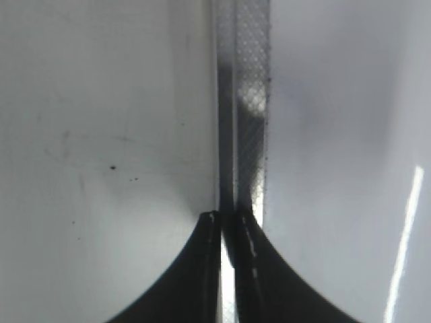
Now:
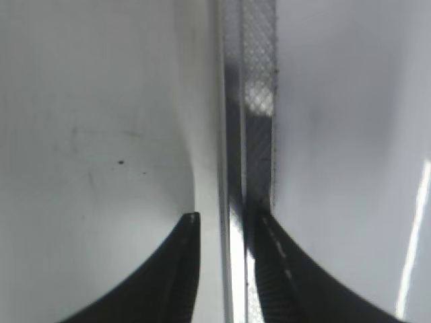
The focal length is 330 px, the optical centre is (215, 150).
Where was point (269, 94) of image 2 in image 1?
[263, 101]
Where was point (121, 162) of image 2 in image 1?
[113, 167]
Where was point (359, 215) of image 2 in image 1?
[352, 222]
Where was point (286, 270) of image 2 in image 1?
on the gripper
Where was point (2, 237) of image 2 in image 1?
out of view
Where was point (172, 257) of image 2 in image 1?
on the gripper
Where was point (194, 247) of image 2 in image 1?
on the gripper
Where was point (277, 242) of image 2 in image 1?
on the gripper
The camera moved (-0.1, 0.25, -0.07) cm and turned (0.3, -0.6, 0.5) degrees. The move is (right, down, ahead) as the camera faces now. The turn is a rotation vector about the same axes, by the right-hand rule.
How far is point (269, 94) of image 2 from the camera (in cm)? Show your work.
In image 1: (263, 101)
Lens distortion: small
Corrected for the turn = (263, 101) rotated by (-0.3, 0.6, -0.5) degrees = (266, 102)
Parallax in y = 102 - 94 = 8 px, too small to triangulate
Estimated depth: about 9.9 cm
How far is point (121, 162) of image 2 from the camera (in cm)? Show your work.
In image 1: (113, 167)
Lens distortion: small
Corrected for the turn = (113, 167) rotated by (-0.3, 0.6, -0.5) degrees = (117, 170)
Parallax in y = 170 - 162 = 8 px, too small to triangulate
Estimated depth: about 10.6 cm
